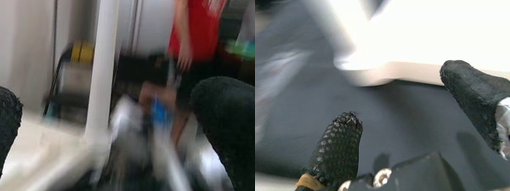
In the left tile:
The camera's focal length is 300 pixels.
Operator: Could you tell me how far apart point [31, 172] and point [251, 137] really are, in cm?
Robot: around 43.8 cm
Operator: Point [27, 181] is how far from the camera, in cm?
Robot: around 43.7 cm
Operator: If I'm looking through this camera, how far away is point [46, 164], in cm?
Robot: around 49.1 cm
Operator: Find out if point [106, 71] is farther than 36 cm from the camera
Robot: yes
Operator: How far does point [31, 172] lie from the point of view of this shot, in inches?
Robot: around 18.3 in
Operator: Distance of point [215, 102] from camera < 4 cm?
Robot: no
